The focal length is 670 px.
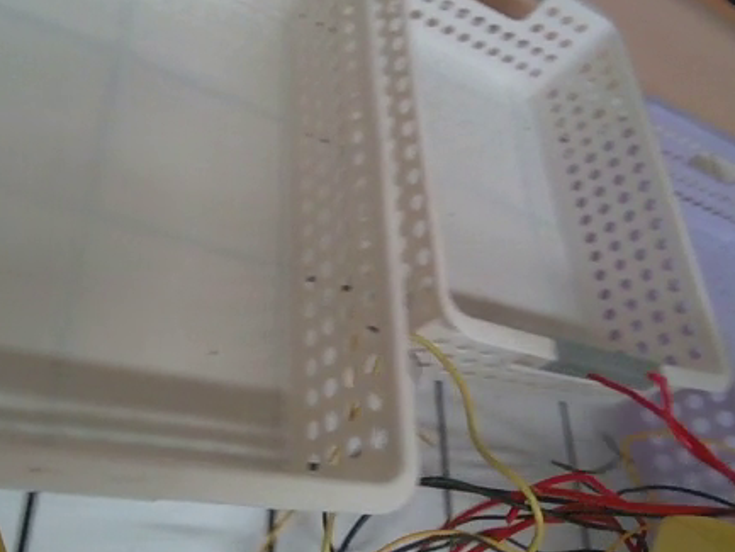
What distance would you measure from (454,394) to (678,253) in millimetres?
171

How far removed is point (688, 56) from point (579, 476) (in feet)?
1.470

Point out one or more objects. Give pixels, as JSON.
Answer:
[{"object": "cables", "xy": [527, 517]}]

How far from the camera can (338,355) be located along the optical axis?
290mm

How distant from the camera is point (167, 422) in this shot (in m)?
0.275

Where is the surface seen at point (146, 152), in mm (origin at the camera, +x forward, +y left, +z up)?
(329, 110, 62)

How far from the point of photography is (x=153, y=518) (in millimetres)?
258

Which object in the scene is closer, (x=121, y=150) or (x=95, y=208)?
(x=95, y=208)

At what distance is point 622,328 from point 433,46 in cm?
24.1

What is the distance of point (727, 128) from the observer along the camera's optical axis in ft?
2.443

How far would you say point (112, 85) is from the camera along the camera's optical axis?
33.6cm

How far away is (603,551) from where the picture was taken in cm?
38.9

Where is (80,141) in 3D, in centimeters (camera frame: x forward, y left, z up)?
(31.1, 13.6, 6.4)

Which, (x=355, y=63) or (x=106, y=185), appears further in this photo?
(x=355, y=63)

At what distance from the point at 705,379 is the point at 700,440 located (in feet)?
0.147

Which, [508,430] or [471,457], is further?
[508,430]

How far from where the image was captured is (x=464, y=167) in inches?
18.58

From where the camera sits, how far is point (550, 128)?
21.12 inches
